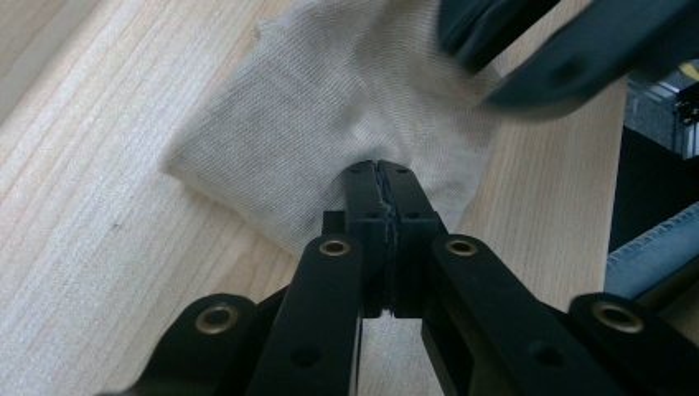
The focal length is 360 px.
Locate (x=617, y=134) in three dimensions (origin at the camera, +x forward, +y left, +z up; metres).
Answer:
(0.152, -0.115, 0.027)

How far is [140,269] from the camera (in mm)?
101

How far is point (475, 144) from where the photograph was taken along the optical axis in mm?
131

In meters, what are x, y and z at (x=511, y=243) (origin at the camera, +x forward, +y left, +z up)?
(0.127, -0.058, -0.016)

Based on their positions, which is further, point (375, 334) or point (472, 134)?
point (472, 134)

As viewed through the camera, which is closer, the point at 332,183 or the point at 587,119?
the point at 332,183

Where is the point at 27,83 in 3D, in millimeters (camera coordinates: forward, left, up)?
(108, 98, 35)

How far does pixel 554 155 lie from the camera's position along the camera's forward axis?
0.14 m

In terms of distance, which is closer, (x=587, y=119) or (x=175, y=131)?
(x=175, y=131)

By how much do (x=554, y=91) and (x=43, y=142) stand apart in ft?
0.43

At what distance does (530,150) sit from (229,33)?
0.395 feet

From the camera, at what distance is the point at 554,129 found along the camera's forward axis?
145mm

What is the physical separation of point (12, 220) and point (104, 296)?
33mm

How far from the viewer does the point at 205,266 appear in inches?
4.12

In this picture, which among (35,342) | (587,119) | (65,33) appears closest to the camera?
(35,342)

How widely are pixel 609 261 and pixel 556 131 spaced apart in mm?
125

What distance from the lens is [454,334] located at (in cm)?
6.8

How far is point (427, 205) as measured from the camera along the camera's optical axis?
3.33 inches

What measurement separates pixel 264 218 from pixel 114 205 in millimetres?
44

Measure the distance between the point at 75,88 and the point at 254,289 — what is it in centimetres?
8.4

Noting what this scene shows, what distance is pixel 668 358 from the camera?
5.0 cm

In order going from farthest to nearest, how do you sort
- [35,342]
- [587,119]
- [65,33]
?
[587,119], [65,33], [35,342]

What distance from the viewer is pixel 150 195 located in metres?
0.11
